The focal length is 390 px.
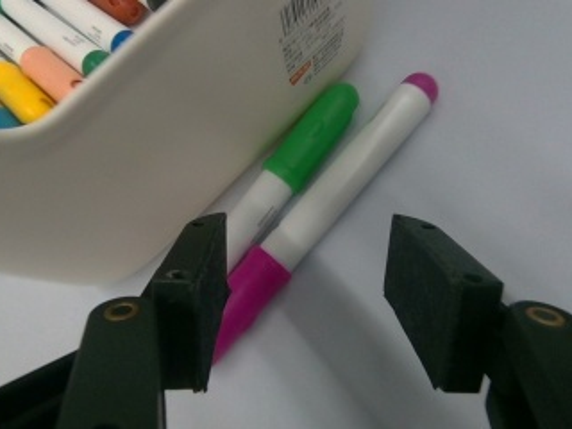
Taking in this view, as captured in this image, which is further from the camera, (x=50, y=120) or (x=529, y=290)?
(x=529, y=290)

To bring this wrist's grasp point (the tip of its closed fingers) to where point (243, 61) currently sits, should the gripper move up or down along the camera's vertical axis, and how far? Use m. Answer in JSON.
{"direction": "up", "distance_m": 0.047}

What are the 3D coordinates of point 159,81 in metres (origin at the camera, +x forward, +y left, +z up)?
(0.087, 0.029, 0.030)

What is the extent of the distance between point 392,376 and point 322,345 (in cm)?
2.4

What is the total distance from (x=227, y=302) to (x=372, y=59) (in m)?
0.12

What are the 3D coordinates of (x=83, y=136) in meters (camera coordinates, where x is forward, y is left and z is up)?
(0.082, 0.044, 0.017)

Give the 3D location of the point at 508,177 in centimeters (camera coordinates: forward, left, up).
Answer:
(14.1, -7.9, 1.3)

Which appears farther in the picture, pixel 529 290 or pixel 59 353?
pixel 59 353

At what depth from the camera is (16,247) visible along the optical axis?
9.6 cm

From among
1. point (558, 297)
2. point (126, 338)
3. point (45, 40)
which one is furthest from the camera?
point (45, 40)

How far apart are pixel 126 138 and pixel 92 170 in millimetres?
11

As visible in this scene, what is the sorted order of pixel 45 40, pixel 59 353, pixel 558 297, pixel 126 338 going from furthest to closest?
pixel 45 40 > pixel 59 353 > pixel 558 297 > pixel 126 338

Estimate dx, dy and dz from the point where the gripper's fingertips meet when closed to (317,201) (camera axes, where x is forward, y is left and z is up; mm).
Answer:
(24, -7, 11)

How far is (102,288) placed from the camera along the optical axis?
0.16 m

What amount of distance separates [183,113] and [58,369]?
6.5 centimetres

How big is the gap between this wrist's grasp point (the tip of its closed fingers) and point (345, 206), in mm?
35

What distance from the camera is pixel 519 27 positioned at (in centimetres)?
15.9

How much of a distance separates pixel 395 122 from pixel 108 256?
0.11 meters

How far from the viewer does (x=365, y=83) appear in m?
0.16

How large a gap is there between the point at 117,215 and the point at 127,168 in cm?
1.8

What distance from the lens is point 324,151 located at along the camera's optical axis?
148mm

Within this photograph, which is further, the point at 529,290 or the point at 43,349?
the point at 43,349

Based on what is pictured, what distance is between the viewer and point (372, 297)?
5.35 inches

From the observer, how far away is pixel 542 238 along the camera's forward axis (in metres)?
0.13

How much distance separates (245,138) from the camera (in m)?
0.13

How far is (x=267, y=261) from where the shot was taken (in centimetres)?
13.2

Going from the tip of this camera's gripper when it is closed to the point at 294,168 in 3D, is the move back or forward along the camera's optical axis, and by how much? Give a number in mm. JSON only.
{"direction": "forward", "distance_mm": 30}
